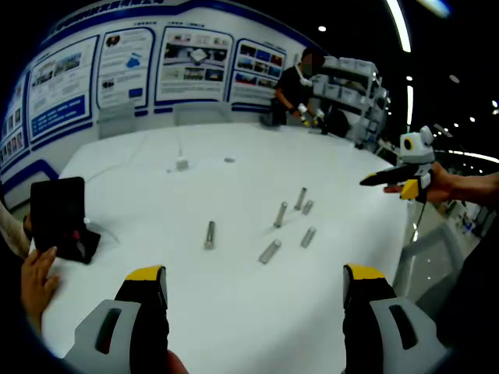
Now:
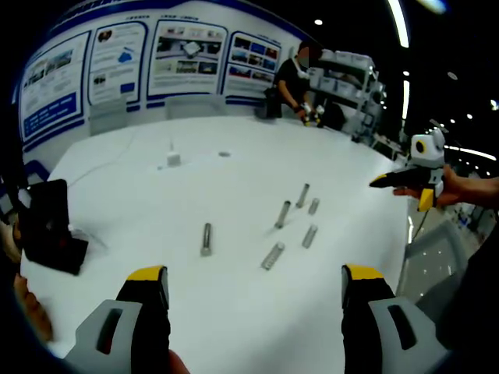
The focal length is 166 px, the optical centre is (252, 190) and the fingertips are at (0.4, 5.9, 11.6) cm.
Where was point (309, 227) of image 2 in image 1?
[308, 229]
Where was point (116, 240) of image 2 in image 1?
[126, 234]
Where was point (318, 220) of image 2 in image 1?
[315, 221]
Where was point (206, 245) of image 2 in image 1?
[209, 239]
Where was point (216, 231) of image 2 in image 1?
[219, 228]
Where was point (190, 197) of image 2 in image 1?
[196, 198]
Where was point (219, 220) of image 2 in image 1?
[221, 219]
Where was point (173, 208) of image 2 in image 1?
[180, 208]
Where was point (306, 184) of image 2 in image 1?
[304, 188]
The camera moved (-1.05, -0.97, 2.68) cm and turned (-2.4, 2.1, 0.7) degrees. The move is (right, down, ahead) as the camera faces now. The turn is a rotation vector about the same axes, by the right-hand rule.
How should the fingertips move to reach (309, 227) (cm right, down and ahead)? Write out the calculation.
In image 1: (308, 229)
Lens distortion: small
With the camera's turn undone = (308, 229) rotated by (2.4, -2.1, -0.7) degrees = (301, 221)
Disparity in x = 301 − 309 = -8 px, too small to triangulate
Depth ≈ 30.3 cm
Right of the camera ≈ 11.2 cm
Down from the camera ≈ 7.2 cm
Offset = (right, down, depth) − fingertips = (11.2, 7.2, 30.3) − (0.4, 5.9, 11.6) = (10.8, 1.3, 18.7) cm
Is that point where the fingertips would close? no
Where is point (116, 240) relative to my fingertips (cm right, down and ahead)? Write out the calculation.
In image 1: (126, 234)
Lens distortion: too large to triangulate
Depth ≈ 20.1 cm
Right of the camera ≈ -22.9 cm
Down from the camera ≈ 8.4 cm
Offset = (right, down, depth) − fingertips = (-22.9, 8.4, 20.1) − (0.4, 5.9, 11.6) = (-23.3, 2.5, 8.5) cm
Is that point where the fingertips would close? no
